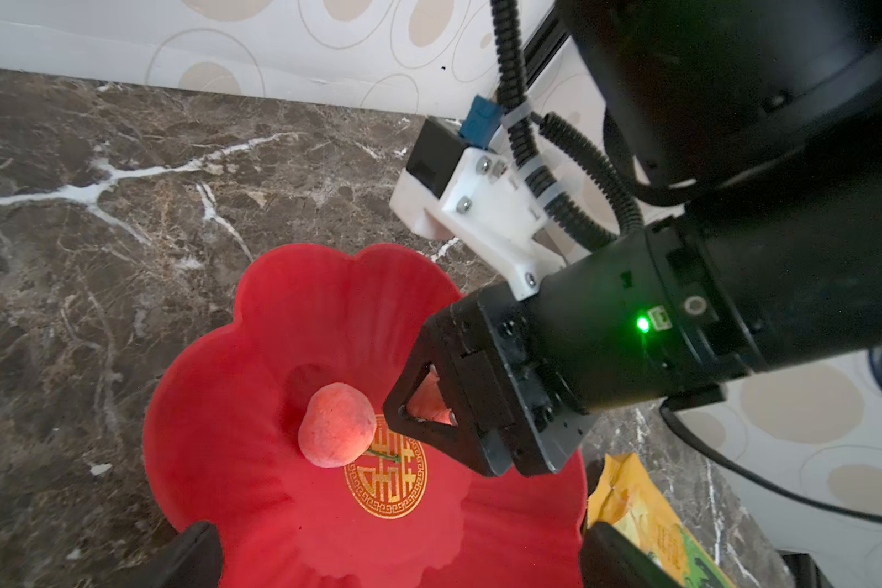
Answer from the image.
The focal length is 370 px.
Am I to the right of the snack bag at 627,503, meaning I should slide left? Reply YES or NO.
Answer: NO
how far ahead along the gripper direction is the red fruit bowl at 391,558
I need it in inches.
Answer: 2.8 in
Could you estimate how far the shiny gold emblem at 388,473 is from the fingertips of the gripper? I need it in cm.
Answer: 14.2 cm
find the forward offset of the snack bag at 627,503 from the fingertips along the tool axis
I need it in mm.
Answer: 152 mm
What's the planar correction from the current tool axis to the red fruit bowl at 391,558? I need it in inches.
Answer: left: 0.2 in / down: 4.5 in
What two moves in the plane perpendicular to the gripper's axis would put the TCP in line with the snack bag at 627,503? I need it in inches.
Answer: right: 7.4 in / down: 6.7 in
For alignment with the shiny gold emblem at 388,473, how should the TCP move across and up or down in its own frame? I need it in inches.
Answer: left: 0.3 in / down: 3.6 in
